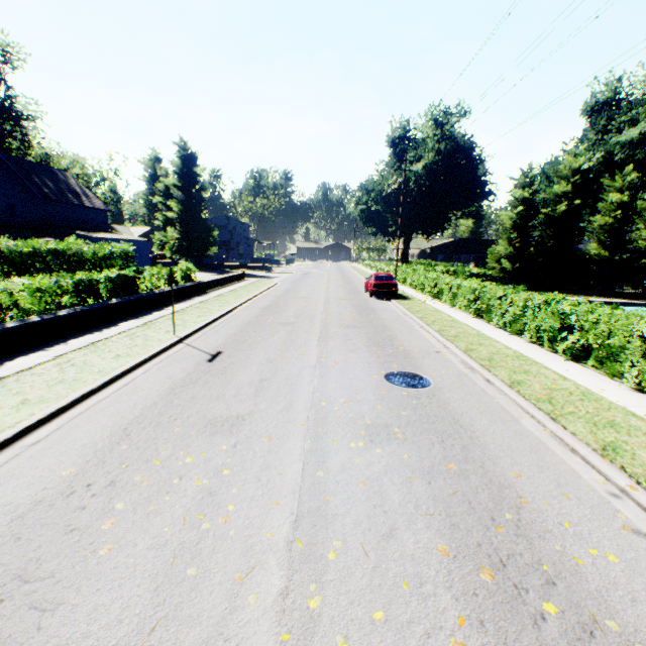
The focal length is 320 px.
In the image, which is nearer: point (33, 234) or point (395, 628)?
point (395, 628)

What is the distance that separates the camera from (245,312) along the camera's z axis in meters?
15.5

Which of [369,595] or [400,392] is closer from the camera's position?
[369,595]

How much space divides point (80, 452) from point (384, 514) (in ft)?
14.2

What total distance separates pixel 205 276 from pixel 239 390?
2941cm

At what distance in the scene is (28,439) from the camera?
4.95m

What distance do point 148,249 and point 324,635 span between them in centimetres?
4616

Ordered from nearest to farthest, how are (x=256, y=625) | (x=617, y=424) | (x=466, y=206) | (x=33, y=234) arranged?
(x=256, y=625) < (x=617, y=424) < (x=33, y=234) < (x=466, y=206)

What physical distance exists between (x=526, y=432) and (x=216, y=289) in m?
20.8

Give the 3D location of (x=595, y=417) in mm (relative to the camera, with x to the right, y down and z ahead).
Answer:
(5218, 1810, 6195)

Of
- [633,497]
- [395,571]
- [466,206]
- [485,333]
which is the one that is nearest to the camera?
[395,571]

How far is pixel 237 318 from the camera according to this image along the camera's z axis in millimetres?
14102

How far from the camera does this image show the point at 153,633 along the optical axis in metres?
2.53

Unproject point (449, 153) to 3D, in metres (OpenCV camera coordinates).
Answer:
(17.18, -22.93, 43.81)

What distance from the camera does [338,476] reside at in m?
4.39

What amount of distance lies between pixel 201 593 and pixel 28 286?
11725 millimetres

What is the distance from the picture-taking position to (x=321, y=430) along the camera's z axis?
551 centimetres

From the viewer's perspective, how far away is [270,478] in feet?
14.1

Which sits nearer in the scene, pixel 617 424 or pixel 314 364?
pixel 617 424

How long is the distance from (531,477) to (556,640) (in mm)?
2252

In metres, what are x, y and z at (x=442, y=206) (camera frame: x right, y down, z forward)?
(17.83, -17.38, 48.16)

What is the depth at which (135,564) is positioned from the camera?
307 centimetres

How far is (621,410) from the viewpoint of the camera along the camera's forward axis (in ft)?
21.5
